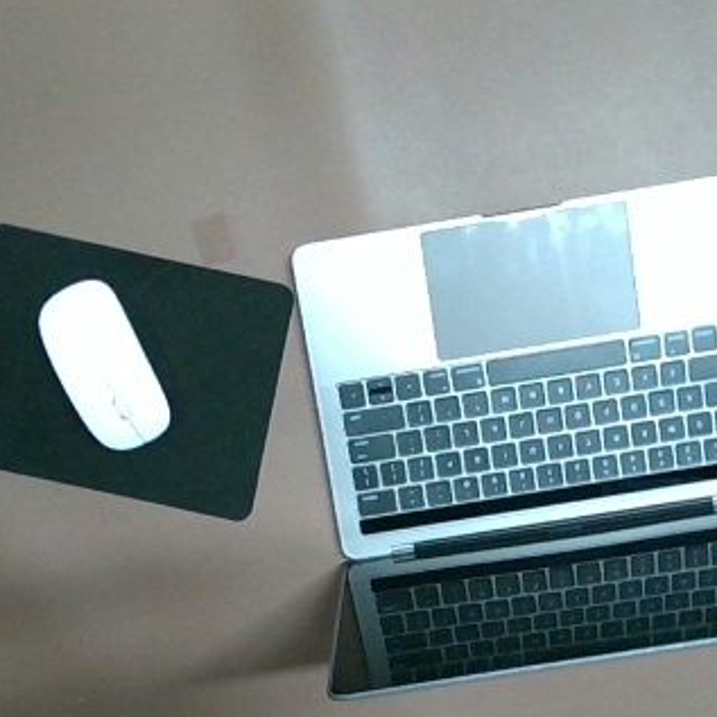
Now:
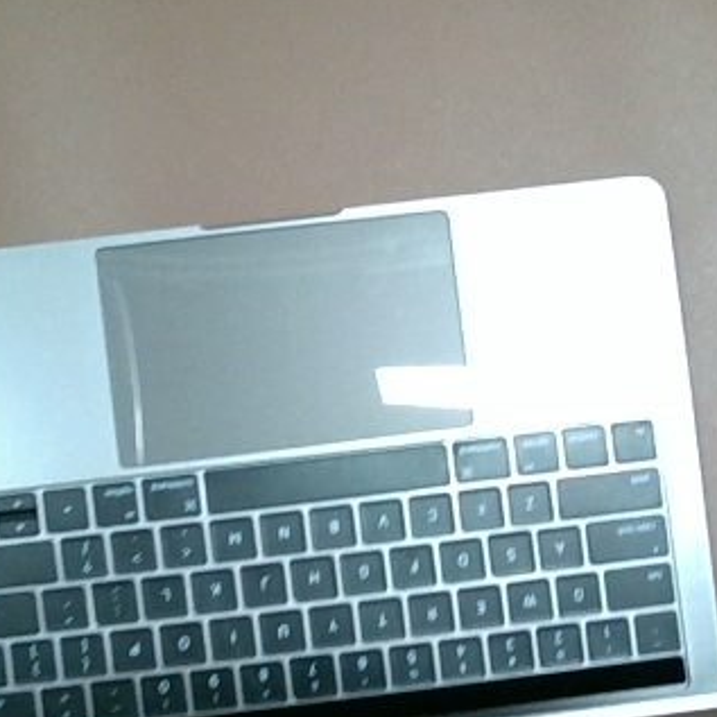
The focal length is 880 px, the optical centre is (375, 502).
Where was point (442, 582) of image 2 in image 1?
[622, 420]
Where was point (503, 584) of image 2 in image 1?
[656, 420]
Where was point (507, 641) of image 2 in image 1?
[659, 452]
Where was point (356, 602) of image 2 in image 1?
[573, 433]
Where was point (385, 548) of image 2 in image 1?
[590, 402]
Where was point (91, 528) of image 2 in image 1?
[423, 396]
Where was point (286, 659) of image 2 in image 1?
[534, 466]
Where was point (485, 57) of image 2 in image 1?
[647, 98]
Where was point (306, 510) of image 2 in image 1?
[545, 381]
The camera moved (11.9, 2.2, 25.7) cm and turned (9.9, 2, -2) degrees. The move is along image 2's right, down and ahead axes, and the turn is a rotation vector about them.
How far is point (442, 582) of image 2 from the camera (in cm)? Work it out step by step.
Same point in image 1: (622, 420)
Lens distortion: small
Corrected for the turn = (622, 420) rotated by (-9.9, -2, 2) degrees = (589, 581)
Parallax in x = 589 − 442 = 147 px
Pixels from centre = 589 − 375 = 214 px
Depth = (focal length × move right − pixels from centre × move ahead) ÷ parallax = (880 × 11.9 − 214 × 25.7) ÷ 147 = (10472 − 5499.8) ÷ 147 = 4972.2 ÷ 147 = 33.8 cm
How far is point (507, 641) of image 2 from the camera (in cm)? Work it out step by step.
Same point in image 1: (659, 452)
Lens distortion: small
Corrected for the turn = (659, 452) rotated by (-9.9, -2, 2) degrees = (626, 614)
Parallax in x = 626 − 507 = 119 px
Pixels from centre = 626 − 375 = 251 px
Depth = (focal length × move right − pixels from centre × move ahead) ÷ parallax = (880 × 11.9 − 251 × 25.7) ÷ 119 = (10472 − 6450.7) ÷ 119 = 4021.3 ÷ 119 = 33.8 cm
